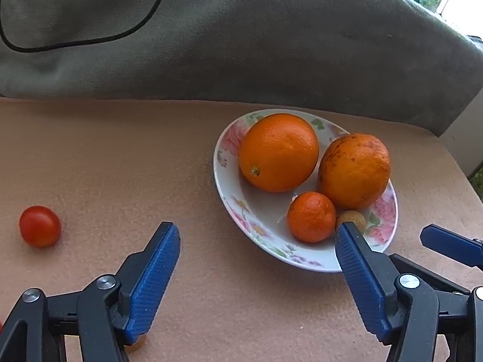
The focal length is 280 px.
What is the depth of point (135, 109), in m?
0.26
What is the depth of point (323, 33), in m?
0.25
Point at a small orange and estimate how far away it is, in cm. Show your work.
Position in the image: (312, 213)
Edges: (303, 241), (319, 193)
Span in the image = √((319 - 303)² + (241 - 193)²) = 51 px
Real span ≈ 4.0 cm
Depth = focal length × real span / span in the image = 280 × 4.0 / 51 = 22.0 cm
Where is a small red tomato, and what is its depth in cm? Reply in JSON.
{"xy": [40, 227], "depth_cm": 14.3}
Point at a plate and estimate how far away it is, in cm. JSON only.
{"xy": [256, 211], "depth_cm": 21.7}
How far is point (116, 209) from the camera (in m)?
0.19
